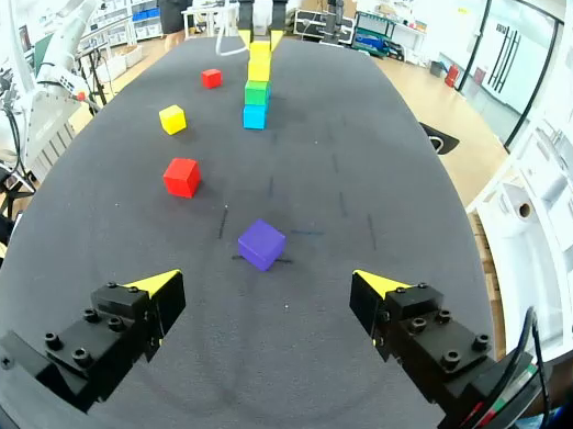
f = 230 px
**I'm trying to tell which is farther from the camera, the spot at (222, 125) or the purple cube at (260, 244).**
spot at (222, 125)

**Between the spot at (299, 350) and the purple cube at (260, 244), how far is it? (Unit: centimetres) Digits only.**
9.8

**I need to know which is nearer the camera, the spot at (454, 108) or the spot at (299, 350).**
spot at (299, 350)

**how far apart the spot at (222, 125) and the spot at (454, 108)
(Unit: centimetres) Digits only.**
340.0

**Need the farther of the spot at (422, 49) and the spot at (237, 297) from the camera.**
spot at (422, 49)

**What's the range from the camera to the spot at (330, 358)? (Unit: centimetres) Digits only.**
16.8

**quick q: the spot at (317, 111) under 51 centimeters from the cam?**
yes

